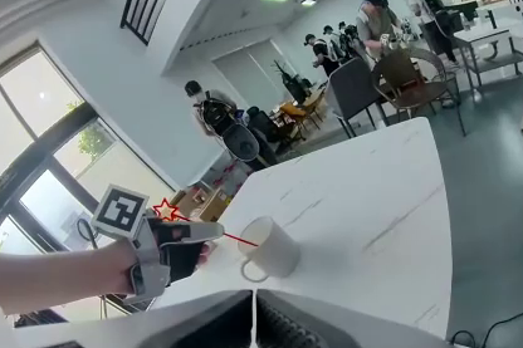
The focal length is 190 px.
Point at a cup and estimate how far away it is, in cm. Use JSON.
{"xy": [269, 249], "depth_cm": 30.2}
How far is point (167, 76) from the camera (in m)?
2.724
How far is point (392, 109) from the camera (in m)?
1.944
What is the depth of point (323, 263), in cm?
30.4
